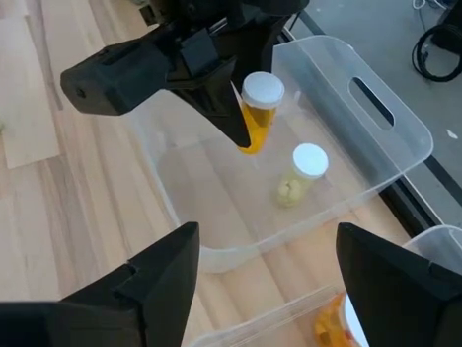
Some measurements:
Determine the axial distance between the fingertips and the white cap at (262, 90). Answer in millimeters. Digits only. -> 117
Along the hand's up/down axis, how far is the white cap at (262, 90) from the gripper's pointing line? Answer in millimeters. -> up 37
